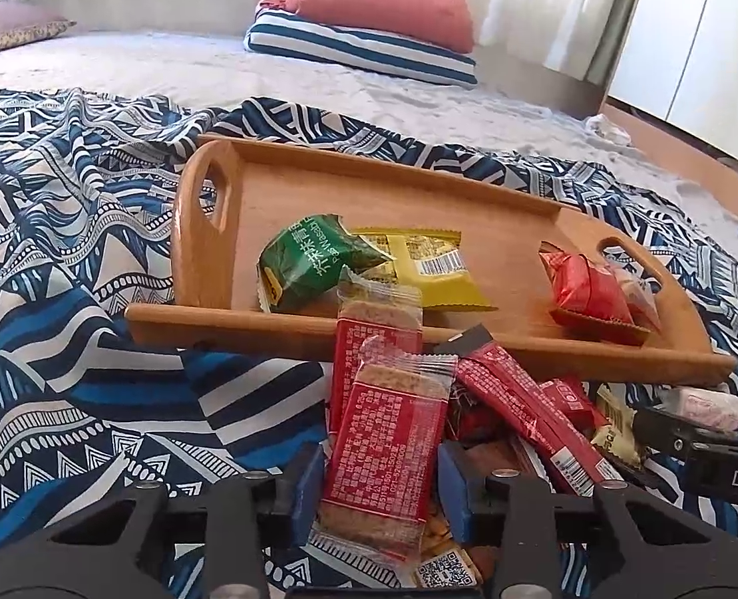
Input: i need the depth for the yellow barcoded packet at pixel (x=426, y=268)
A: 32 inches
B: 18 inches
C: 10 inches
Output: C: 10 inches
Input: Give the depth of the spot at pixel (x=148, y=340) relative to the camera.
A: 7 inches
B: 4 inches
C: 2 inches
Output: A: 7 inches
Input: Which object has the greater depth, the wooden handled tray at pixel (x=267, y=319) or the green pouch at pixel (x=314, y=263)?
A: the green pouch
B: the wooden handled tray
Output: A: the green pouch
Input: The spot at pixel (x=114, y=400) — depth?
A: 6 inches
B: 4 inches
C: 10 inches
Output: A: 6 inches
Input: Camera-to-spot at pixel (x=256, y=53) range?
A: 44 inches
B: 28 inches
C: 69 inches
D: 109 inches
Output: A: 44 inches
Input: What distance is there between the yellow barcoded packet at pixel (x=426, y=268) and the wooden handled tray at pixel (x=267, y=319)?
A: 4 inches
B: 2 inches
Output: A: 4 inches
Input: Compute the norm of the vector from the green pouch at pixel (x=314, y=263) to the spot at pixel (x=384, y=143).
A: 12 inches
B: 7 inches
Output: A: 12 inches
